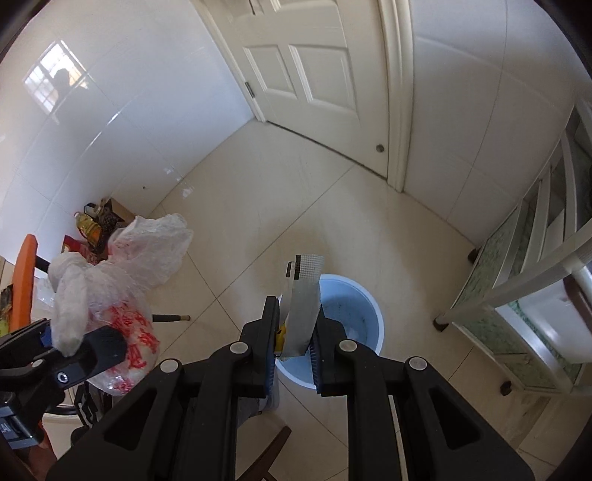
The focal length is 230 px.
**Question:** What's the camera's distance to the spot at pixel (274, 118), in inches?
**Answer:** About 42.0in from the camera.

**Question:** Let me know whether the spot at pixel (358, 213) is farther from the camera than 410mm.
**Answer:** yes

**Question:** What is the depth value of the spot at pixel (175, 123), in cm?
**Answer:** That's 91.0cm.

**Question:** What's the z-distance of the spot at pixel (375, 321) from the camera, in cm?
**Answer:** Its depth is about 42.8cm.

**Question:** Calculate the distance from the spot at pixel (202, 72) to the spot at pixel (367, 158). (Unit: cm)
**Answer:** About 87.4cm apart.

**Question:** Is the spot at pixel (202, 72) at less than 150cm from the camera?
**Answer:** yes

